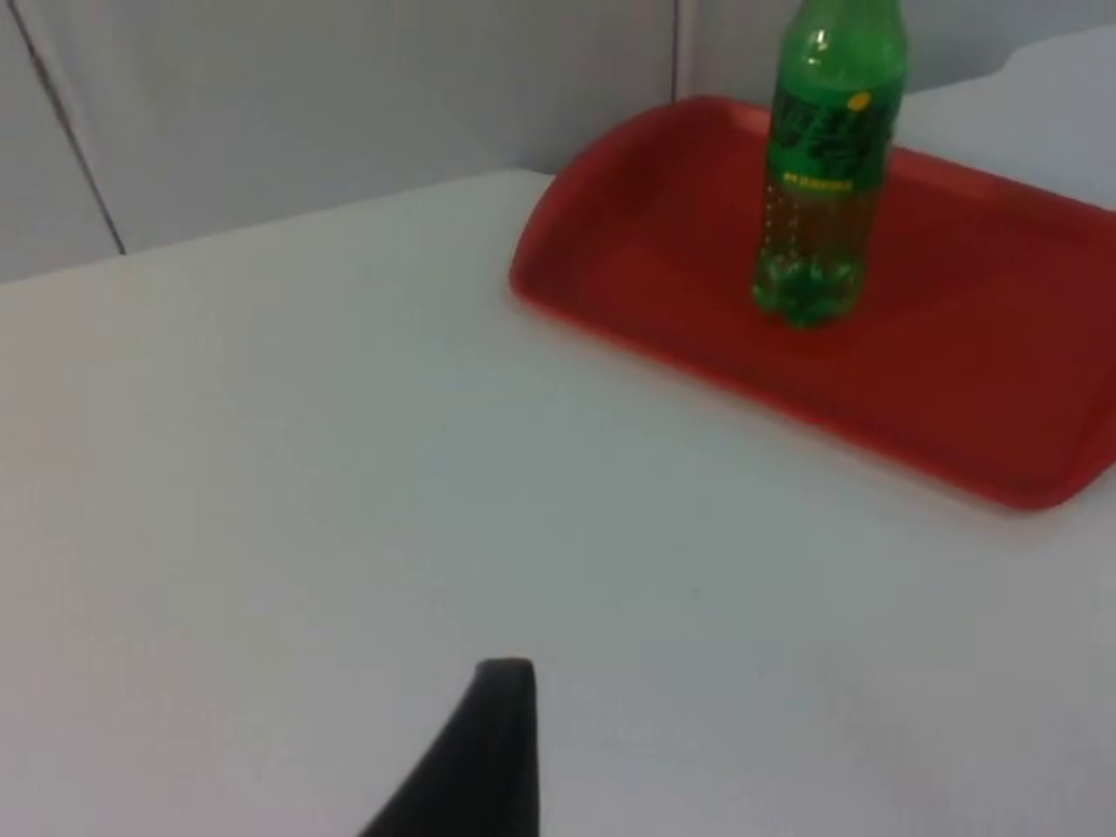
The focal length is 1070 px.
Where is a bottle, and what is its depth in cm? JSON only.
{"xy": [843, 65], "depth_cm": 51.5}
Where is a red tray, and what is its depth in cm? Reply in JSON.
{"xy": [970, 367], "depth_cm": 60.5}
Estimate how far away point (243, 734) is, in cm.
48.0
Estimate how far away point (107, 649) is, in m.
0.514
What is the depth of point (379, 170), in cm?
73.1
